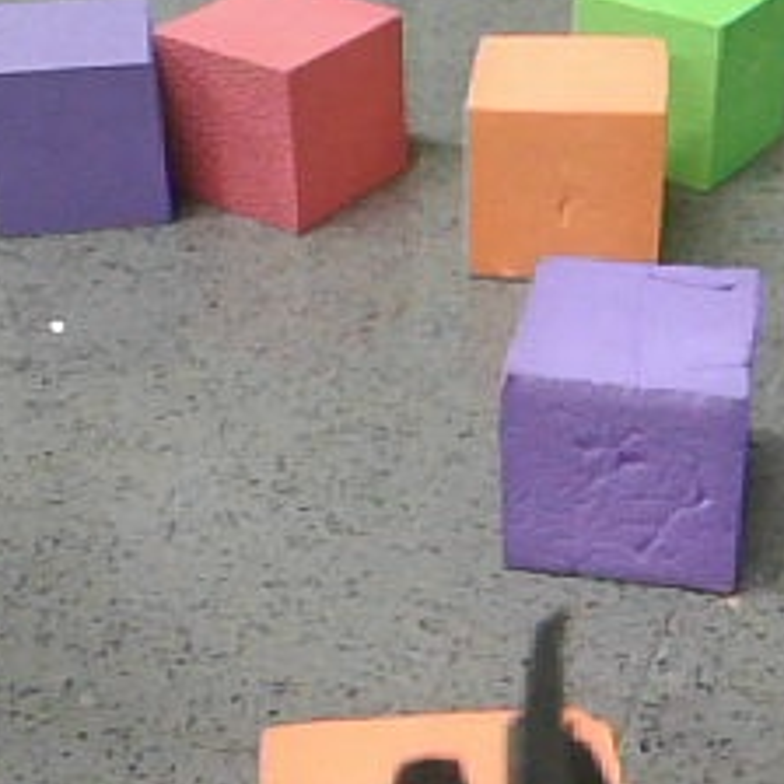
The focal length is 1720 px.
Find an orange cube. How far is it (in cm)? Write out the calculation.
Location: (568, 110)
Opposite edges: (470, 155), (666, 155)
Apparent size = 666 - 470 = 196 px
True size ≈ 6.0 cm
Distance from the camera = focal length × true size / apparent size = 1720 × 6.0 / 196 = 52.7 cm
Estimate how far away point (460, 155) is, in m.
0.633
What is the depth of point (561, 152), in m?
0.532
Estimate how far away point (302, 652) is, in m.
0.414
